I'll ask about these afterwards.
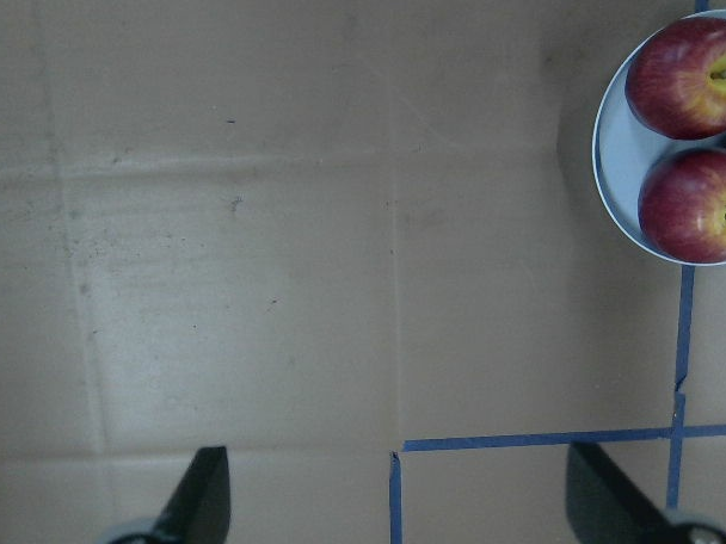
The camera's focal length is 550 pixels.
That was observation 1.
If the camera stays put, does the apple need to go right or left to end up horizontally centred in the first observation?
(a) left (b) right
a
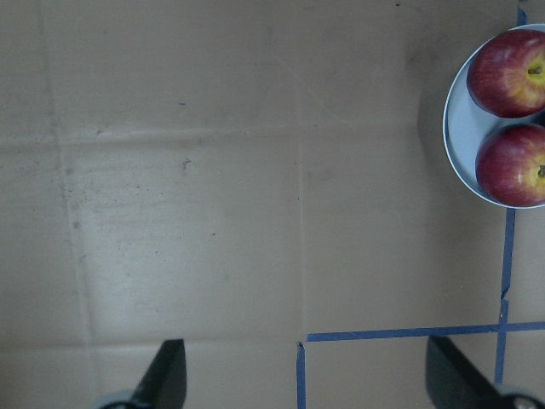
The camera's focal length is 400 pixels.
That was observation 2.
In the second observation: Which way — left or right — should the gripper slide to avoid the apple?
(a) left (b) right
a
